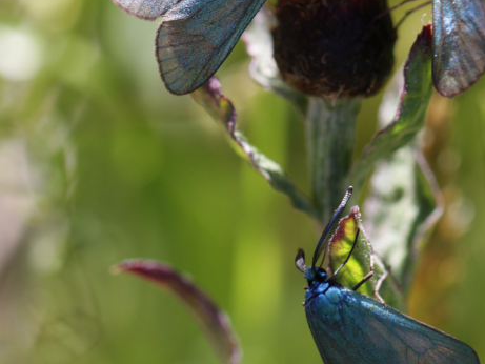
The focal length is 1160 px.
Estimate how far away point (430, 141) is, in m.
0.12
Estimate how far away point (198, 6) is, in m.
0.10
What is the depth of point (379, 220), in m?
0.11
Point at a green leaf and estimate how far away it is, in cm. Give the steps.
Pixel: (403, 110)
Opposite edges: (359, 188), (430, 28)
Apparent size = sqrt((430 - 359)^2 + (188 - 28)^2) = 175 px
Real size ≈ 1.4 cm
Depth = focal length * real size / apparent size = 1160 * 1.4 / 175 = 9.3 cm
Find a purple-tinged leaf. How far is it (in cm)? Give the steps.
Pixel: (245, 147)
Opposite edges: (201, 87), (311, 216)
Apparent size = sqrt((311 - 201)^2 + (216 - 87)^2) = 170 px
Real size ≈ 1.4 cm
Depth = focal length * real size / apparent size = 1160 * 1.4 / 170 = 9.6 cm
